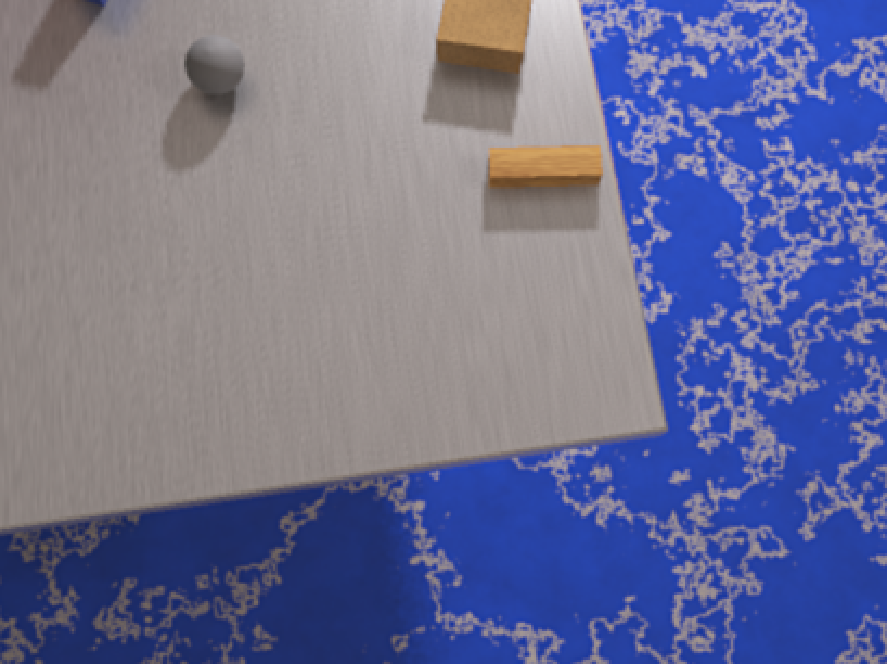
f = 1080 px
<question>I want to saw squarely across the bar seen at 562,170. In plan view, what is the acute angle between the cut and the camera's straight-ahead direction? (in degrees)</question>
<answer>1</answer>
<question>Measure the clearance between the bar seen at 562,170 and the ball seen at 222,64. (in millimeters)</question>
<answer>188</answer>
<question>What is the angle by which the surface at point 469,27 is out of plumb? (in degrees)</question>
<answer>90</answer>
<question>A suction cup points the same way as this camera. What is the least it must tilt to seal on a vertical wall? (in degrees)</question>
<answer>76</answer>
